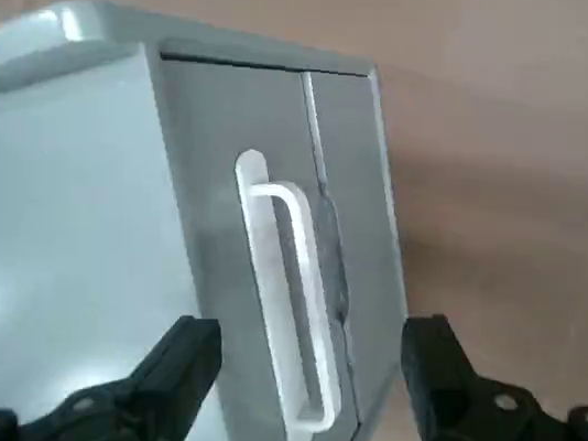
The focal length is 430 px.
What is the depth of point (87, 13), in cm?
16.8
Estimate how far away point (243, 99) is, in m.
0.262
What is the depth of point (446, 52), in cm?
44.9
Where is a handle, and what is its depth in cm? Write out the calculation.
Position in the image: (256, 189)
Edges: (271, 182), (318, 431)
Size in the image = sqrt((318 - 271)**2 + (431 - 182)**2) = 253 px
Real size ~ 16.3 cm
Distance = focal length * real size / size in the image = 430 * 16.3 / 253 = 27.7 cm
